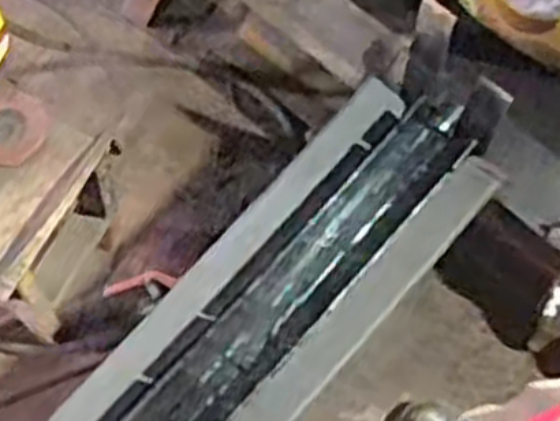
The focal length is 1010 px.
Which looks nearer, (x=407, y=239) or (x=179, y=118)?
(x=407, y=239)

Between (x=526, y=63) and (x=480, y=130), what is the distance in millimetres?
349

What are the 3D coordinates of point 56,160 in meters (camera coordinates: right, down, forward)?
(-0.280, -0.063, 1.266)

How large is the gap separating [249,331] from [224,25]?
2.263 ft

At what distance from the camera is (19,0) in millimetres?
1454

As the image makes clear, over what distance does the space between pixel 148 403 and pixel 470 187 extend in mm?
488

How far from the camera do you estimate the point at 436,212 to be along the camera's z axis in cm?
130.0

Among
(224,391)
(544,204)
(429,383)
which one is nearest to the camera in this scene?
(224,391)

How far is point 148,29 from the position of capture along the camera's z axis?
5.683 feet

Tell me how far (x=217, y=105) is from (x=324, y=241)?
1.452ft

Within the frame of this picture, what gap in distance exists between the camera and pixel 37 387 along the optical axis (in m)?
1.469

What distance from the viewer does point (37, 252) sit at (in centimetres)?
122.5

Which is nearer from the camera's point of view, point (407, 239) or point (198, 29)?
point (407, 239)

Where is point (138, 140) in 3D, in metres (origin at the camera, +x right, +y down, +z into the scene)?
(-0.224, -0.111, 1.611)

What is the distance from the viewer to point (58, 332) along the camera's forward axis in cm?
140.7

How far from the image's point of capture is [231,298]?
1.227 m

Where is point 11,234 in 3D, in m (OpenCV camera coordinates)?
(-0.333, 0.029, 1.243)

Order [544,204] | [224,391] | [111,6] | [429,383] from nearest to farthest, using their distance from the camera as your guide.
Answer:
[224,391], [544,204], [429,383], [111,6]

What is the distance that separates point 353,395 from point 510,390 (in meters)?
0.226

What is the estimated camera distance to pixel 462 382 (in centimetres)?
147.8

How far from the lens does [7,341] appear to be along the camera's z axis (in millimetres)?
1463

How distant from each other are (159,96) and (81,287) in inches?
13.04
